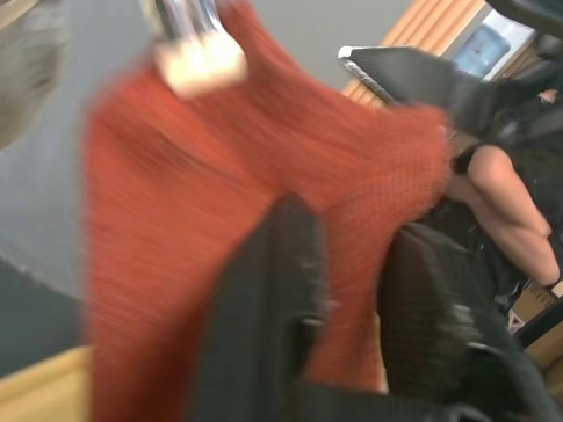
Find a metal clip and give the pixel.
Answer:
(180, 6)

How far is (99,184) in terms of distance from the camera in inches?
3.90

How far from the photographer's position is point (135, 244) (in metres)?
0.095

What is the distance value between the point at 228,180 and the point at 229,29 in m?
0.036

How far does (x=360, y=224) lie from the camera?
0.295 feet

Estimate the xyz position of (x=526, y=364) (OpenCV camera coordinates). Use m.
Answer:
(0.034, 0.022, 0.062)

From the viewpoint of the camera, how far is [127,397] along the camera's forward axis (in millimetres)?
84

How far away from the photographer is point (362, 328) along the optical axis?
0.293ft

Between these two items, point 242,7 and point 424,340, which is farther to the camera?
point 242,7

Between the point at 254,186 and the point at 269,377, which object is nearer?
the point at 269,377

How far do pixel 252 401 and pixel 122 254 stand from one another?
0.154ft

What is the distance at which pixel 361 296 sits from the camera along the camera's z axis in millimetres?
88

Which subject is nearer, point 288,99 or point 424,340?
point 424,340

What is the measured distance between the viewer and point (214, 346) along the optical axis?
66 millimetres

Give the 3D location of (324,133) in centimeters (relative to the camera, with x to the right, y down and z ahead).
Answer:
(1.0, -1.7, 10.1)

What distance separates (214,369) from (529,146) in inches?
4.87

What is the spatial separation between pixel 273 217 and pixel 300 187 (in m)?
0.012

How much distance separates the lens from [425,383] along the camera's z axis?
71mm
